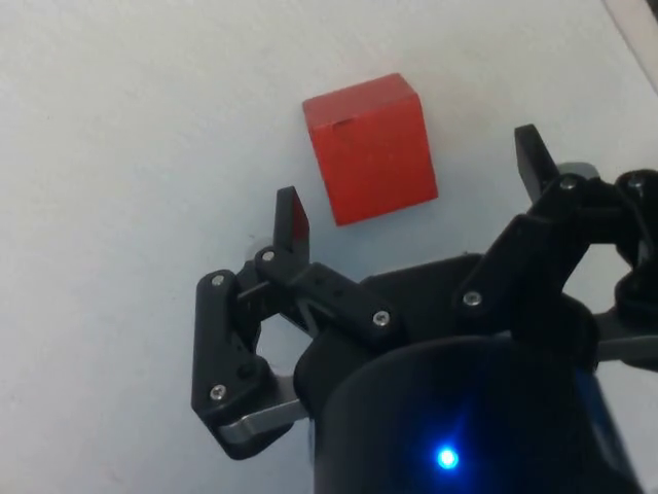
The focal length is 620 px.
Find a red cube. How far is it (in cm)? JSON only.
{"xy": [370, 146], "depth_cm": 27.5}
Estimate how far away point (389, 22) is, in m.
0.298
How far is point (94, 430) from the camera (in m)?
0.392
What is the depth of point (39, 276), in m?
0.339
